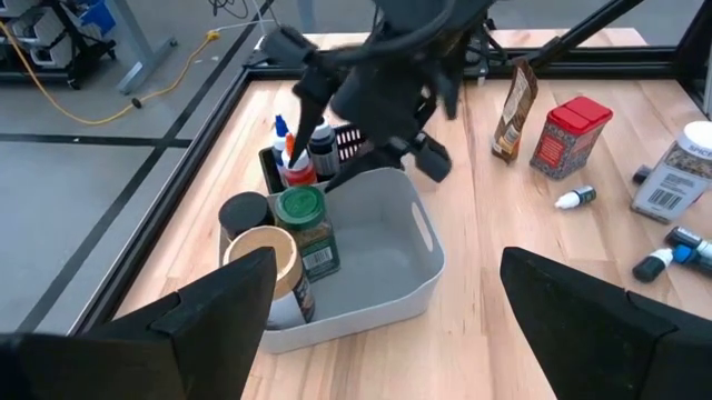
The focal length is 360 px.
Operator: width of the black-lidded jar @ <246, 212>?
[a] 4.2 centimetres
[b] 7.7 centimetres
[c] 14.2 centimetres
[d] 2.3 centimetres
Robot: a
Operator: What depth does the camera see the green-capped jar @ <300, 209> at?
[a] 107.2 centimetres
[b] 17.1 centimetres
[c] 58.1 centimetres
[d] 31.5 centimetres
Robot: d
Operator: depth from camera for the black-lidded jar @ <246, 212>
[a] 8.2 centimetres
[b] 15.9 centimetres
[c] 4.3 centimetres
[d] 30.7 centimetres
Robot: d
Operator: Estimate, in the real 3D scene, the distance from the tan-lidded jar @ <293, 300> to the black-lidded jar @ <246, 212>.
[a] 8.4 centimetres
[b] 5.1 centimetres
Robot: a
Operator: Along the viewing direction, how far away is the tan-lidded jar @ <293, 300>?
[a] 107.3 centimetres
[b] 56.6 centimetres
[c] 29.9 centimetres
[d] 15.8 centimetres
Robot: c
